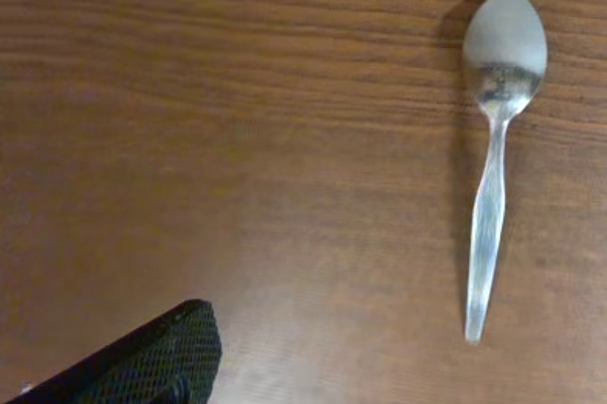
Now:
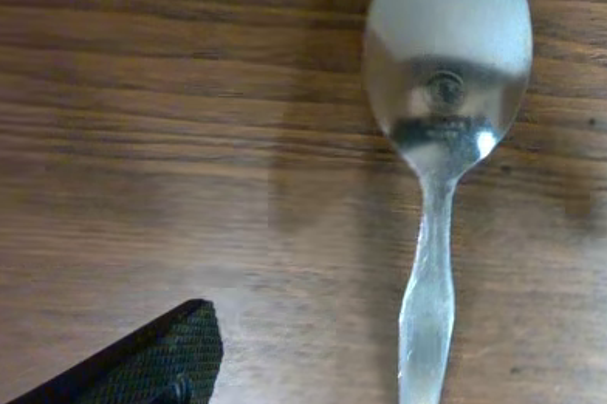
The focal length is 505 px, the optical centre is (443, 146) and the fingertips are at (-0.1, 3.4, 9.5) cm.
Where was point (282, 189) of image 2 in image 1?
[404, 137]
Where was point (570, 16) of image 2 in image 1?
[567, 40]
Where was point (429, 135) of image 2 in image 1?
[493, 99]
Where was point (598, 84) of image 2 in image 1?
[583, 77]
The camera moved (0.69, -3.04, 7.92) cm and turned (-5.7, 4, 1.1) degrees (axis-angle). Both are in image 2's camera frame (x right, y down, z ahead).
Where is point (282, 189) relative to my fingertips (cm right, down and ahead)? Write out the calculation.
Same point in image 1: (404, 137)
Lens distortion: small
Without the rotation = (404, 137) rotated by (5.7, -4, -1.1) degrees = (367, 87)
Parallax in y = 87 - 189 = -102 px
Pixels from centre = 87 - 146 = -59 px
Depth = (focal length · move down - pixels from centre · move ahead) / parallax = (505 · (-3.04) - (-59) · 7.92) / (-102) = (-1535.2 - (-467.28)) / (-102) = -1067.92 / (-102) = 10.5 cm
Right of the camera = (x - centre x) · depth / focal length = (282 - 443) · 10.5 / 505 = -3.3 cm
Down from the camera = (y - centre y) · depth / focal length = (189 - 146) · 10.5 / 505 = 0.9 cm
From the fingertips = (right, down, depth) - fingertips = (-3.3, 0.9, 10.5) - (-0.1, 3.4, 9.5) = (-3.2, -2.5, 1.0) cm
Between the fingers? no
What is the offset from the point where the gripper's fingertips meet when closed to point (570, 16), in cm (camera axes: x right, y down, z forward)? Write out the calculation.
Same point in image 1: (567, 40)
Lens distortion: small
Without the rotation = (567, 40) rotated by (5.7, -4, -1.1) degrees = (530, -14)
Parallax in x = 530 - 570 = -40 px
Pixels from centre = 530 - 443 = 87 px
Depth = (focal length · move right - pixels from centre · move ahead) / parallax = (505 · 0.69 - 87 · 7.92) / (-40) = (348.45 - 689.04) / (-40) = -340.59 / (-40) = 8.5 cm
Right of the camera = (x - centre x) · depth / focal length = (570 - 443) · 8.5 / 505 = 2.1 cm
Down from the camera = (y - centre y) · depth / focal length = (16 - 146) · 8.5 / 505 = -2.2 cm
From the fingertips = (right, down, depth) - fingertips = (2.1, -2.2, 8.5) - (-0.1, 3.4, 9.5) = (2.2, -5.6, -1.0) cm
Between the fingers? no
